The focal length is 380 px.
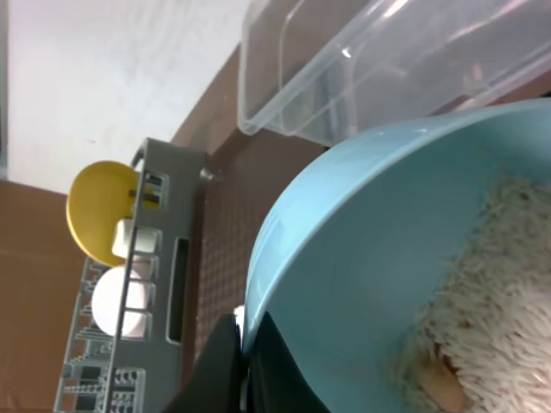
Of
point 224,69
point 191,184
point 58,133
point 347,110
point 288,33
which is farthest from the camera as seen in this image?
point 58,133

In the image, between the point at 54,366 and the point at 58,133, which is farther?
the point at 54,366

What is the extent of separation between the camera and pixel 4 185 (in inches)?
41.09

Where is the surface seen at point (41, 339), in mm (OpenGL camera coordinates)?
(-629, -359, -969)

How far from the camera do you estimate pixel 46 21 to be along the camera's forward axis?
0.592 metres

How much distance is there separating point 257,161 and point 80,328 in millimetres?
679

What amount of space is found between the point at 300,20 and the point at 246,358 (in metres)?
0.304

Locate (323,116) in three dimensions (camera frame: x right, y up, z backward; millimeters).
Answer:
(32, 60, -259)

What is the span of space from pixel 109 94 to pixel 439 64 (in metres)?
0.689

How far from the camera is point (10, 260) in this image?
98.9cm

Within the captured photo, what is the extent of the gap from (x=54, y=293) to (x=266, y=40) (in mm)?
1019

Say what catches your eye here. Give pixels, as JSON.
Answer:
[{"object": "clear container", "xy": [382, 53]}, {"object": "light blue bowl", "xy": [394, 218]}]

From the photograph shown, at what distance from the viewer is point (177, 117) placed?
80.7 cm

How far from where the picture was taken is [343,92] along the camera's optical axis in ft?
0.778

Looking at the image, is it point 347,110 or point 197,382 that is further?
point 347,110

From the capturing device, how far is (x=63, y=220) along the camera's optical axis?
1.108m

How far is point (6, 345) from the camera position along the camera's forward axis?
91.8 centimetres

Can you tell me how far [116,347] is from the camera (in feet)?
1.492
